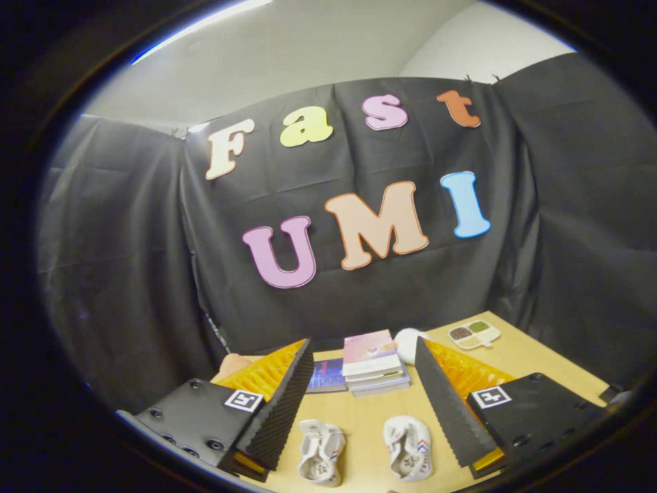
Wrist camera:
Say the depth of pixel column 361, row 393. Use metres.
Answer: 0.492 m
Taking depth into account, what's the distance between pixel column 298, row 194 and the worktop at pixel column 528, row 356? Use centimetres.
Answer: 105.0 cm
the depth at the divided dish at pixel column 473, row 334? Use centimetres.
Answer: 59.8 cm
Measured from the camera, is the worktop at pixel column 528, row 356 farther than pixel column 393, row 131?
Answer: No
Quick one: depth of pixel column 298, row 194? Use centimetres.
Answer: 88.6 cm
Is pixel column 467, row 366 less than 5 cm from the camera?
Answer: No
